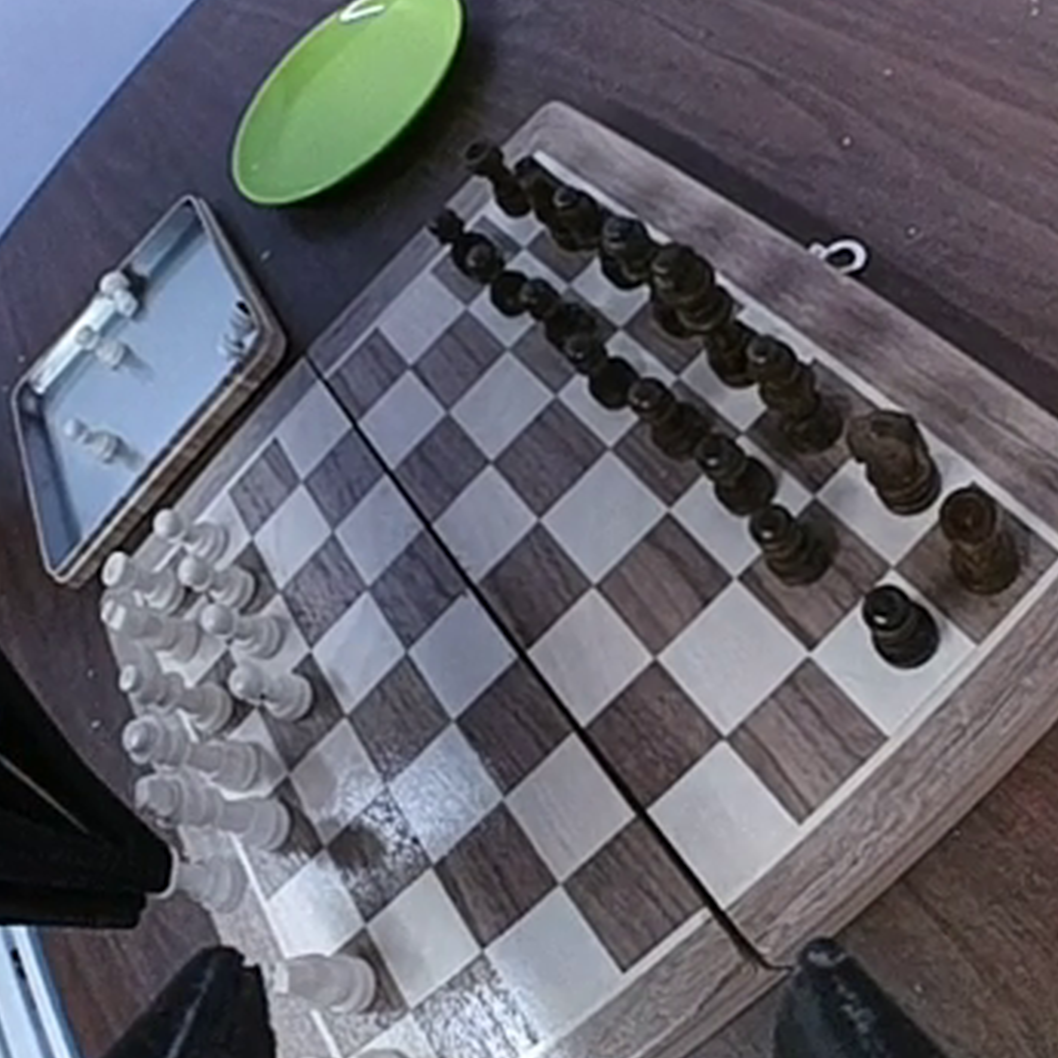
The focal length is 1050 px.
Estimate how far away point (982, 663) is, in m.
0.221
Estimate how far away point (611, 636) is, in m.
0.281
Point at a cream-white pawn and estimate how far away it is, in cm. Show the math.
Position in the image: (283, 694)
Endpoints: (232, 685), (311, 700)
Apparent size = sqrt((311 - 232)^2 + (700 - 685)^2) = 80 px
Real size: about 2.6 cm
Distance from the camera = focal length * real size / apparent size = 1050 * 2.6 / 80 = 34.1 cm
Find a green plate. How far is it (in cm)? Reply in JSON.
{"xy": [366, 72], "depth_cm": 52.7}
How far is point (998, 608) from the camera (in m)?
0.225
